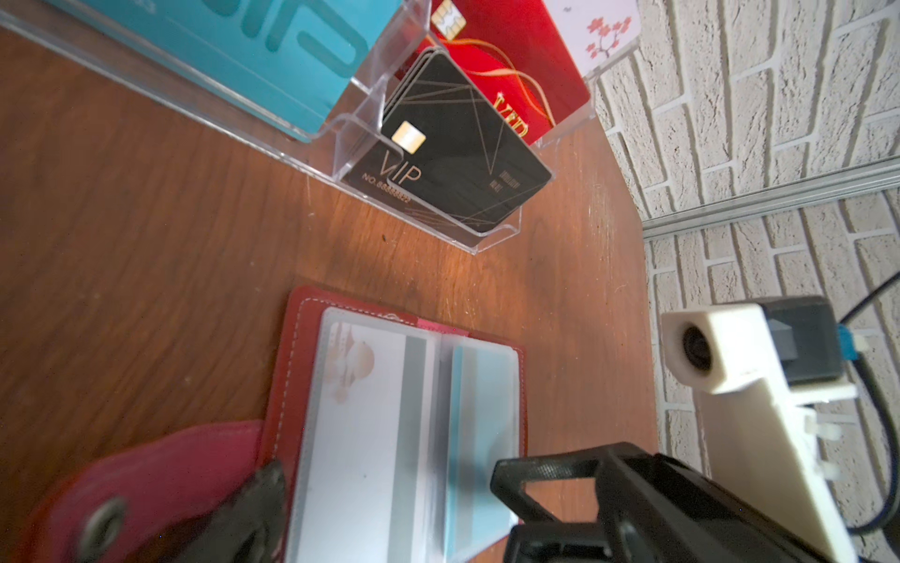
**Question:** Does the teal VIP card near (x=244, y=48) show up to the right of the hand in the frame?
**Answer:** No

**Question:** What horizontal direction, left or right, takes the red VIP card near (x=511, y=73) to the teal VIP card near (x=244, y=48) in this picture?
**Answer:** Left

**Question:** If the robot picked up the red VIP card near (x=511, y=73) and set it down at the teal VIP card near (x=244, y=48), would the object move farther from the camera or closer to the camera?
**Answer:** Closer

